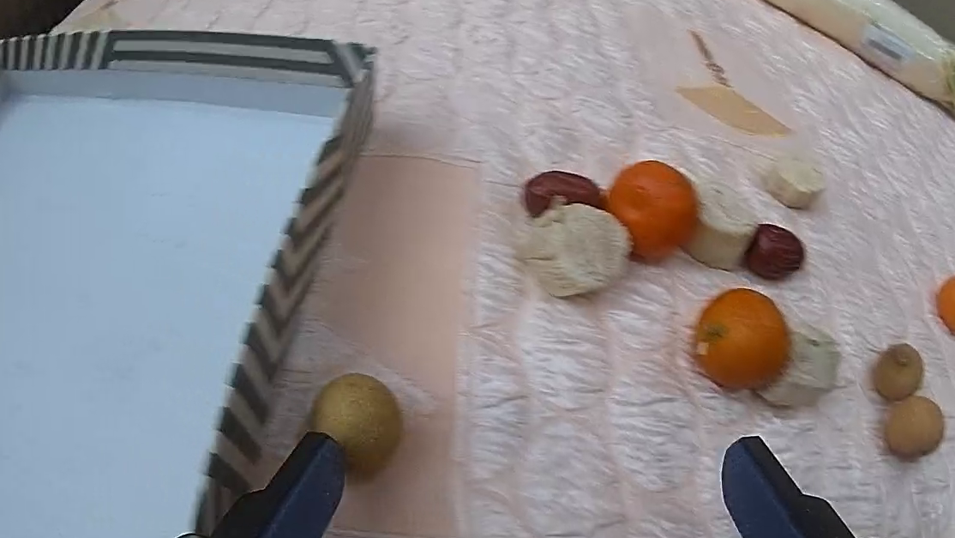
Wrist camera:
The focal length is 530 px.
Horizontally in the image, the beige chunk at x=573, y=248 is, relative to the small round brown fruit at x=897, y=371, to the left.
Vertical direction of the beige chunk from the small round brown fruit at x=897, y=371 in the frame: up
